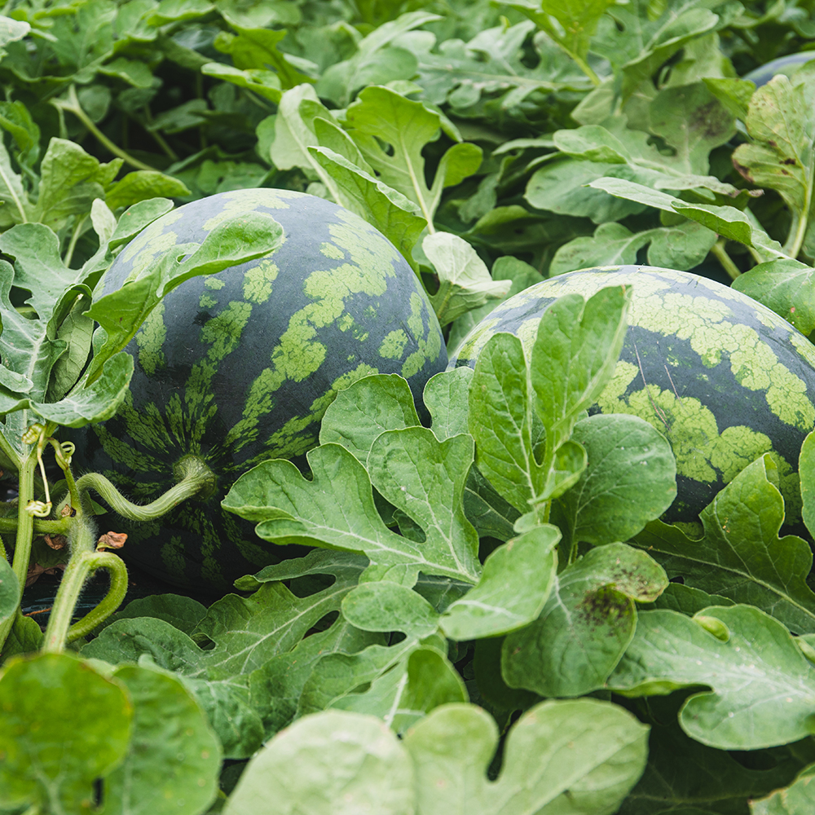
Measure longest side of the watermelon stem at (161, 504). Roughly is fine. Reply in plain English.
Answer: I'd guess 8 centimeters.
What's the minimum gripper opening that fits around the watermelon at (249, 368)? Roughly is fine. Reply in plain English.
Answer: Roughly 22 centimeters.
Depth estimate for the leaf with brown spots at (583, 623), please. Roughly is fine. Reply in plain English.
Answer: Estimated at 59 centimeters.
